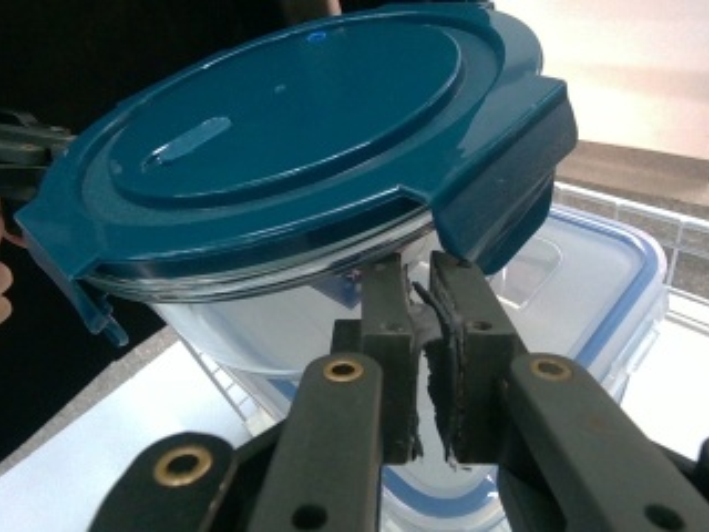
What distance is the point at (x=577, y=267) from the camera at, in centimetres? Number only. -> 16
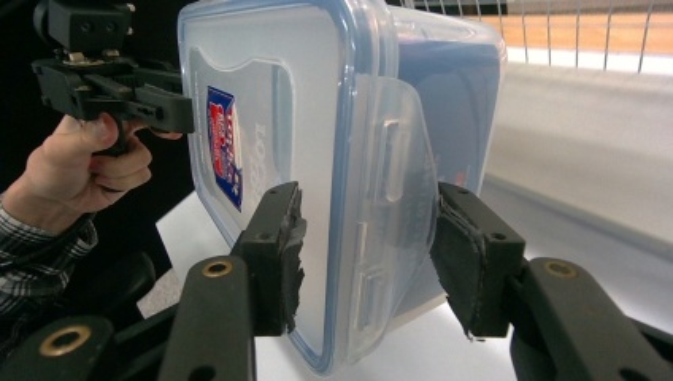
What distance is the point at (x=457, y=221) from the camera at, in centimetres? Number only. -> 9
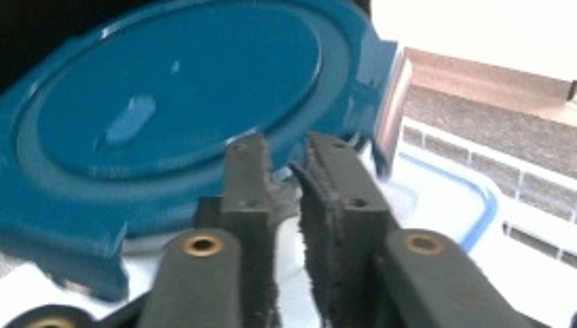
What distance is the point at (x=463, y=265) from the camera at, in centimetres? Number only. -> 7
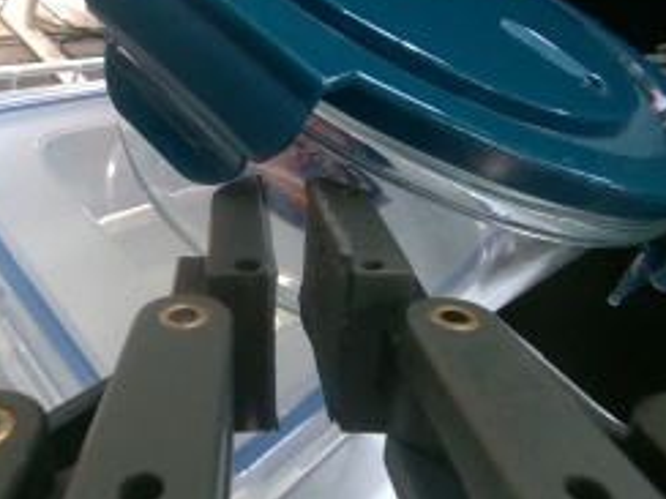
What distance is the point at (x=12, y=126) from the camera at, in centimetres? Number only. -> 15
